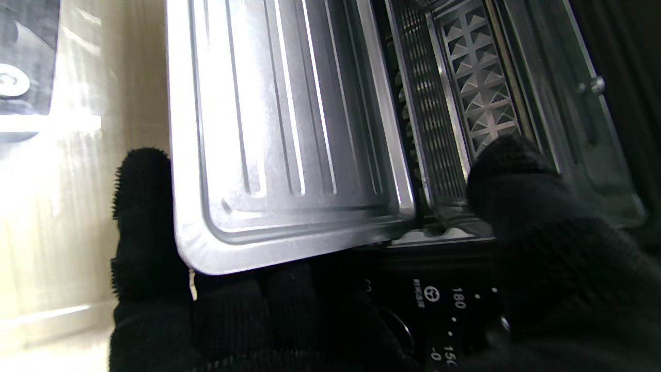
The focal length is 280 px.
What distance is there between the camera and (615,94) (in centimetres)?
9.2

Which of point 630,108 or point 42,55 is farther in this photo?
point 42,55

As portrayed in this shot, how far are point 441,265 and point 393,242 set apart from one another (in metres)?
0.02

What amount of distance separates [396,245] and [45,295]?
14.5 cm

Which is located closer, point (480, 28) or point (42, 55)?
point (42, 55)

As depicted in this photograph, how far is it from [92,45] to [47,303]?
118 mm

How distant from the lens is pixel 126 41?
0.491 ft

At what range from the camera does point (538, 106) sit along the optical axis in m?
0.23

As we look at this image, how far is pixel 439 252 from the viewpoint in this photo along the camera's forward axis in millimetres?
119

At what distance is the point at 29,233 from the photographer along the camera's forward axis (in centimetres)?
10.6

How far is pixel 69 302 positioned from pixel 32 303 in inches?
0.45

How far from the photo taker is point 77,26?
133mm

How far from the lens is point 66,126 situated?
0.401 feet

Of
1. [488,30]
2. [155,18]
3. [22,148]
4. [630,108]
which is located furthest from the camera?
[488,30]

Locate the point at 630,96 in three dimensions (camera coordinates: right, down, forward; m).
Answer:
(0.099, -0.028, 0.088)

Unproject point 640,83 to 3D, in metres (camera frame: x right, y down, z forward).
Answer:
(0.099, -0.031, 0.085)

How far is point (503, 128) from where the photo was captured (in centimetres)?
24.9

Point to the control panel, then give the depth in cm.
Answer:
(439,299), 11.2 cm
